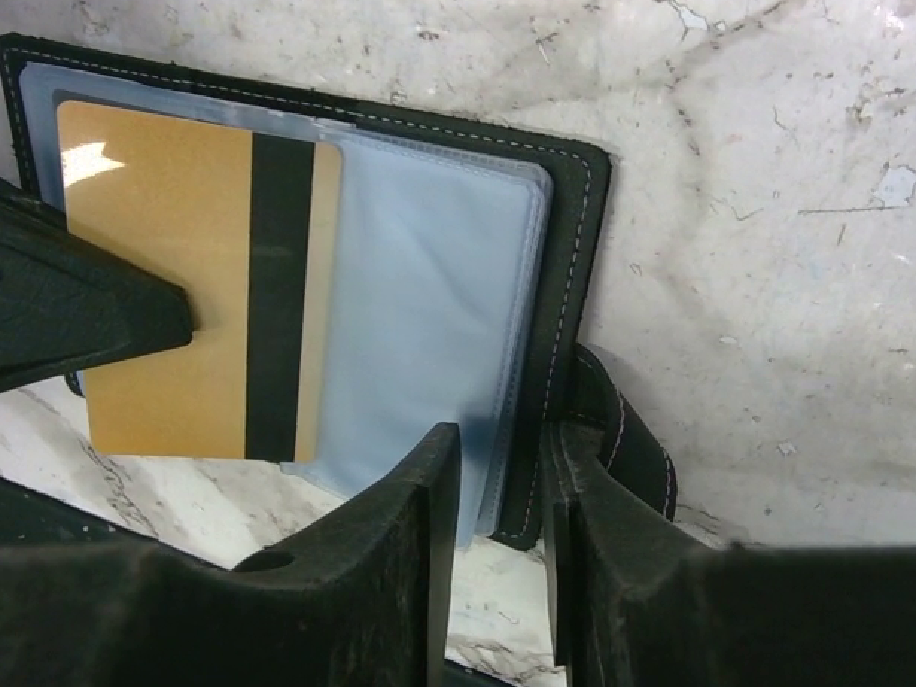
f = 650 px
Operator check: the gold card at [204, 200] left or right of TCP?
Going by the photo, left.
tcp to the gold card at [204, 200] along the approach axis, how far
1.4 inches.
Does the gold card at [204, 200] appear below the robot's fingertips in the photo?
No.
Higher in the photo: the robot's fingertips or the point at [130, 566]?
In the photo, the robot's fingertips appear higher than the point at [130, 566].
